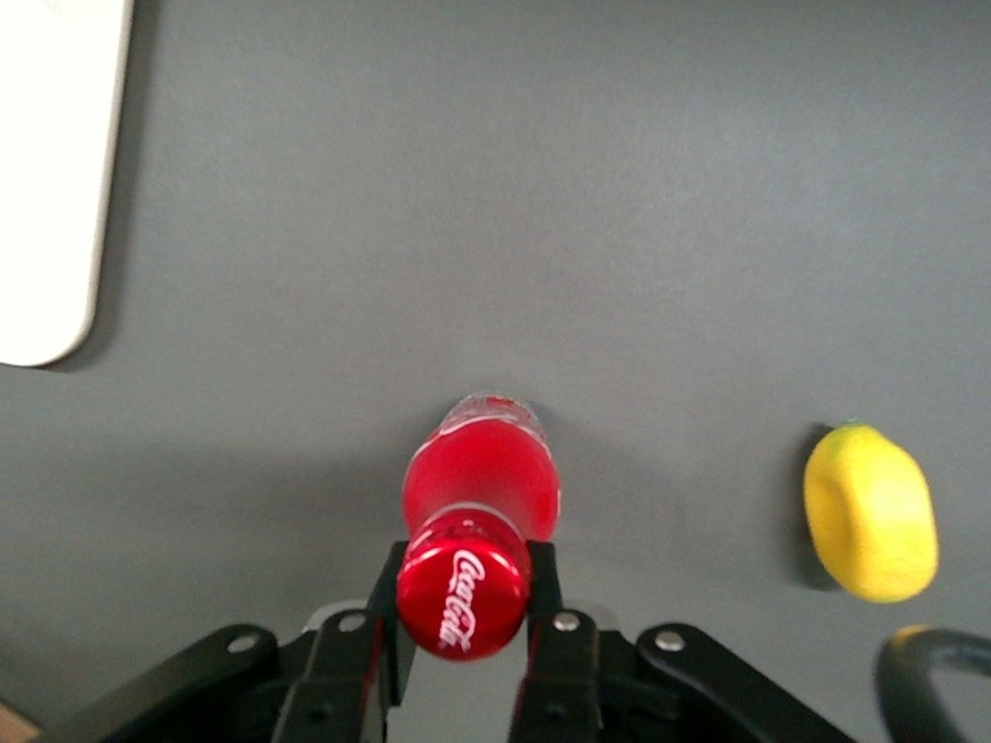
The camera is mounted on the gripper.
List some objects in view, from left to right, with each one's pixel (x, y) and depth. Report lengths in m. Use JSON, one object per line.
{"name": "white board", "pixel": [62, 62], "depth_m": 0.304}
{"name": "yellow lemon", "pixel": [870, 517], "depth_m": 0.270}

